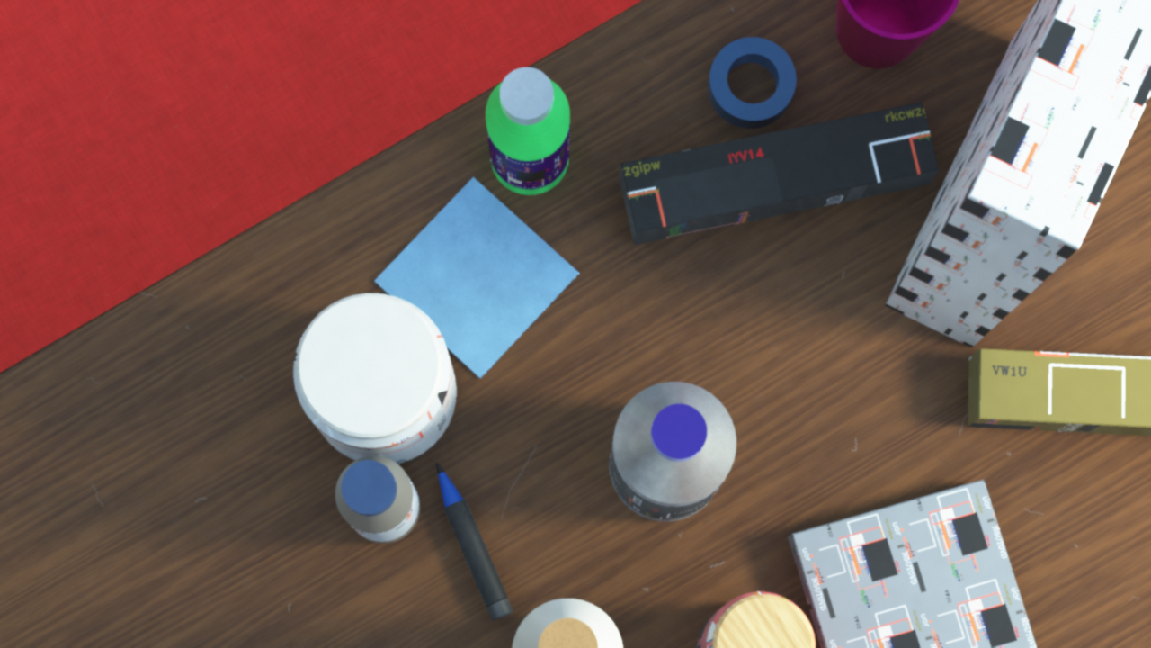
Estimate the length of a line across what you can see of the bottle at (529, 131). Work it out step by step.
True span ≈ 4.7 cm
Edges: (487, 131), (569, 131)
Span in the image = 569 − 487 = 82 px
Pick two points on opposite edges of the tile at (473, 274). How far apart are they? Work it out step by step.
True span ≈ 8.8 cm
Edges: (424, 228), (528, 326)
Span in the image = √((528 − 424)² + (326 − 228)²) = 143 px
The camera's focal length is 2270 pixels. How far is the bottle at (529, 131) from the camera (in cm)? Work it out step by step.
Distance from the camera = focal length × true span / span in the image = 2270 × 4.7 / 82 = 130.1 cm
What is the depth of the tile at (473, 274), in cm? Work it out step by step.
Distance from the camera = focal length × true span / span in the image = 2270 × 8.8 / 143 = 139.7 cm
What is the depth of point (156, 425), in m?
1.376
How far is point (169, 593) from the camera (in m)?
1.359
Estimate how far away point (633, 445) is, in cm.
125.1
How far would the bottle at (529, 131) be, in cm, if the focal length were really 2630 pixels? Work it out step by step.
Distance from the camera = focal length × true span / span in the image = 2630 × 4.7 / 82 = 150.7 cm
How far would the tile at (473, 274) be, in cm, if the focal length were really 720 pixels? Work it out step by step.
Distance from the camera = focal length × true span / span in the image = 720 × 8.8 / 143 = 44.3 cm
